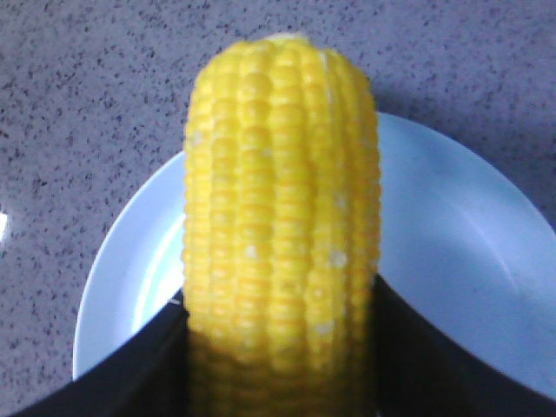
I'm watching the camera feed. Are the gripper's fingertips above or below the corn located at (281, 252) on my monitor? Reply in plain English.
The gripper's fingertips appear below the corn located at (281, 252) in the image.

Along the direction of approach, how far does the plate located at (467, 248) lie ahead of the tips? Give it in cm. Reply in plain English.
The fingertips would draw level with the plate located at (467, 248) after a forward move of 4.7cm.

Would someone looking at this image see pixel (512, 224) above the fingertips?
Yes.

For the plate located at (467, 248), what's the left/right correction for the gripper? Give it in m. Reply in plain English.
The off-center distance of the plate located at (467, 248) from the gripper centerline is 0.069m right.

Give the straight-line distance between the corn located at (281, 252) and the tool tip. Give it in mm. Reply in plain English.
The gap between the jaw tips and the corn located at (281, 252) is about 35mm.

